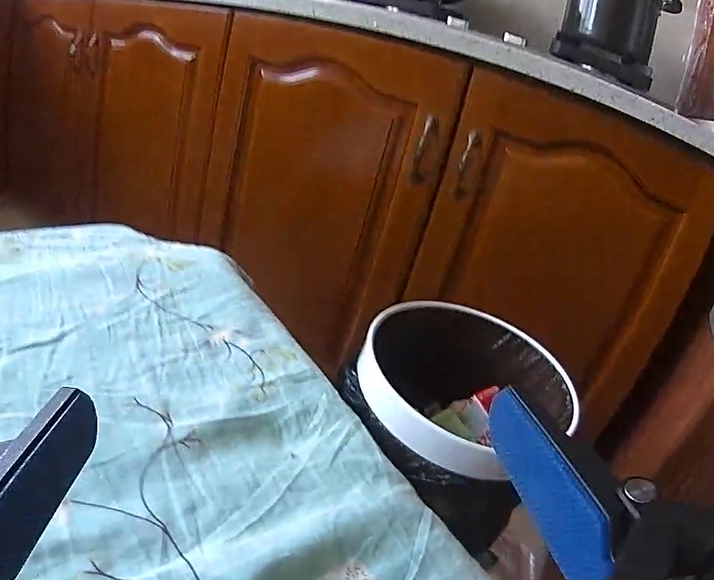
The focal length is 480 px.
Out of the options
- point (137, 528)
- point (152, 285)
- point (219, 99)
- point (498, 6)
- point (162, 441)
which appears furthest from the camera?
point (498, 6)

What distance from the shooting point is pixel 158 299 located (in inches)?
16.24

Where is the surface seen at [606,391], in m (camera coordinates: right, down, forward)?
(0.444, 0.183, 0.757)

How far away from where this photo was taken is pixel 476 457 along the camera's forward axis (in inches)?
12.56

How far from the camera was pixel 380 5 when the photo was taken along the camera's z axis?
34.33 inches

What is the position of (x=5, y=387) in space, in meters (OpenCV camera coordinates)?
(-0.242, 0.075, 0.267)

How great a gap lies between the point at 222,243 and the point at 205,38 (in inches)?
17.03

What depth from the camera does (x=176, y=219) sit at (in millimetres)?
1025

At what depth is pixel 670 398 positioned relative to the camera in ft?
2.296

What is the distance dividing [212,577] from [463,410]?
29.1cm

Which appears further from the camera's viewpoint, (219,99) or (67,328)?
(219,99)

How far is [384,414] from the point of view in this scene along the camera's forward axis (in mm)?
353

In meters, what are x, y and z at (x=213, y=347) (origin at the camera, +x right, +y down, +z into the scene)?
(-0.116, 0.048, 0.380)

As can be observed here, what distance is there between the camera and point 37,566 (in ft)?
0.582

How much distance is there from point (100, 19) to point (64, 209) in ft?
1.896

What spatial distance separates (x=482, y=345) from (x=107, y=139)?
1.015 meters

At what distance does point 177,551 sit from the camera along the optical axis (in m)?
0.221

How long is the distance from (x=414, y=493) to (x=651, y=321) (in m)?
0.585

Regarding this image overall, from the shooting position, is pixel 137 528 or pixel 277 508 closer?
pixel 137 528

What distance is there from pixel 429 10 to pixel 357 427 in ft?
2.702

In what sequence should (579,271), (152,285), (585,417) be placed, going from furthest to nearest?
(585,417) → (579,271) → (152,285)

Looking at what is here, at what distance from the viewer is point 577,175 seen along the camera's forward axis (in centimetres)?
66.6

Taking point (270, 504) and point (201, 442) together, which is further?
point (201, 442)
